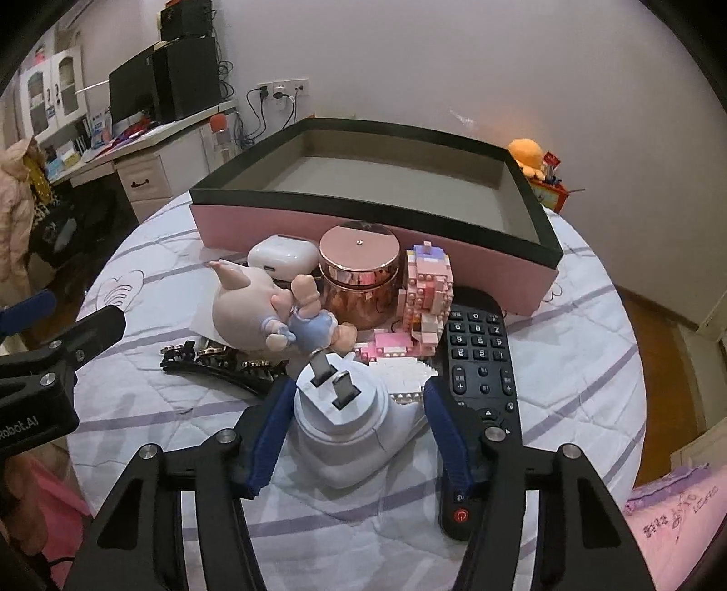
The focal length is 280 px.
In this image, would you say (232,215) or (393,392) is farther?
(232,215)

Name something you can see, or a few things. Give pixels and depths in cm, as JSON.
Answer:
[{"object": "pink box", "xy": [485, 267], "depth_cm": 17.0}, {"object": "white plug adapter", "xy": [346, 409], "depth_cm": 9.4}]

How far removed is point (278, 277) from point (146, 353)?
0.363 ft

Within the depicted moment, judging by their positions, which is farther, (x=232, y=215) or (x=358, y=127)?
(x=358, y=127)

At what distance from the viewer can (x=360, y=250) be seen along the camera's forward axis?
0.15 metres

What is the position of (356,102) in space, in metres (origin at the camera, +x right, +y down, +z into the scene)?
(-0.009, -0.868, 0.928)

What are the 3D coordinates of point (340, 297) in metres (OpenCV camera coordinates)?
(-0.010, -0.008, 0.158)

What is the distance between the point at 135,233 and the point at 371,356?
1.036 ft

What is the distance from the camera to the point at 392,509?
10.6 cm

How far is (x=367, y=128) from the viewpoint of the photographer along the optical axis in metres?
0.32

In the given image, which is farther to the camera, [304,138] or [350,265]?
[304,138]

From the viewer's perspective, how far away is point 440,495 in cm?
10.8

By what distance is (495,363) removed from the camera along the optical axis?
145 millimetres

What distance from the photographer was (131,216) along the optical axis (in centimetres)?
137.1

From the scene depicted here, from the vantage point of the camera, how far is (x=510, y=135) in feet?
2.82

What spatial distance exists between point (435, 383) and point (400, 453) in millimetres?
46

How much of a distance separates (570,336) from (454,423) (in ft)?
0.52

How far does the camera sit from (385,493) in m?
0.11
